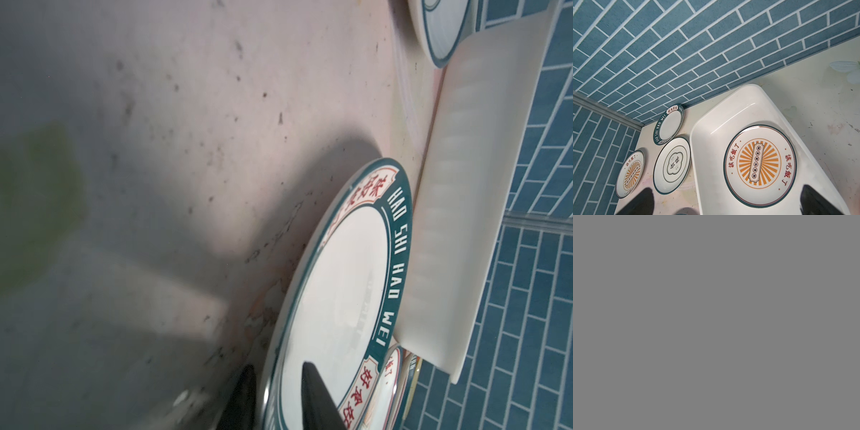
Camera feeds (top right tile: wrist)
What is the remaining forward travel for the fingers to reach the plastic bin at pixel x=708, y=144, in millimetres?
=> Approx. 307 millimetres.
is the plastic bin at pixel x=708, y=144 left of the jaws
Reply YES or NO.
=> YES
